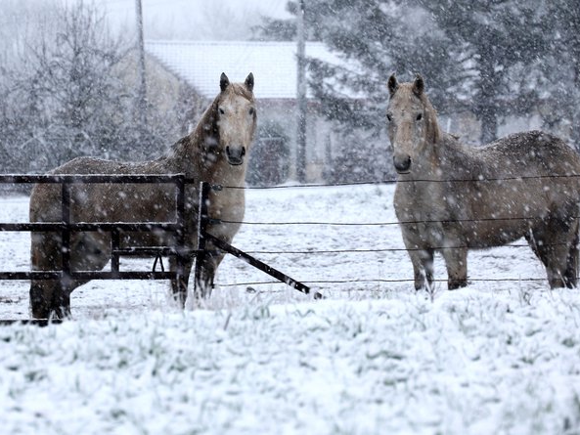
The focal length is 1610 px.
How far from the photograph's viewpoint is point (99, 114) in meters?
43.5

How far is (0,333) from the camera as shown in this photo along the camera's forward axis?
1023 cm

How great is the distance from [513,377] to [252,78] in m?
7.41

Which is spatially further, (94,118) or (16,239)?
(94,118)

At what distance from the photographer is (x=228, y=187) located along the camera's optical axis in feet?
46.9

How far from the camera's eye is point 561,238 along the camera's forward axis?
55.0ft

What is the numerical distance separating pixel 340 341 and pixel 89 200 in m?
5.95

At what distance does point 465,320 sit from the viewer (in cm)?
1040

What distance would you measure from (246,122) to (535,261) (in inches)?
436

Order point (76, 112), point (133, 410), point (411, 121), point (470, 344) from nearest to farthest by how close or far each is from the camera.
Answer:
point (133, 410) < point (470, 344) < point (411, 121) < point (76, 112)

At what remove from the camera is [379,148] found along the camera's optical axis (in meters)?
51.1

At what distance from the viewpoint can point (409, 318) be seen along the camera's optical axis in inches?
414

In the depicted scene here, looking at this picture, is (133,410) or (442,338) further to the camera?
(442,338)

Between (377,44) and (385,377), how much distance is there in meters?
41.0

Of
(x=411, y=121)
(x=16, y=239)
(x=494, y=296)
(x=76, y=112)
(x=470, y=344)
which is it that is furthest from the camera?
(x=76, y=112)

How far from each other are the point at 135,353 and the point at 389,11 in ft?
137

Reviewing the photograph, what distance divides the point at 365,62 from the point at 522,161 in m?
33.4

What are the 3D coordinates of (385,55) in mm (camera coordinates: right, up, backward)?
(2923, 4951, -49137)

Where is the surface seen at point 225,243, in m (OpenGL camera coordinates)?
(-0.54, -0.22, -13.57)

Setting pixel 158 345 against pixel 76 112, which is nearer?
pixel 158 345

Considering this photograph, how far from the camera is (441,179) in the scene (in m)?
14.7

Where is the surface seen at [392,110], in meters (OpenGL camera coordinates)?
(0.92, 0.95, -14.40)

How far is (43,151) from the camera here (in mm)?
43297
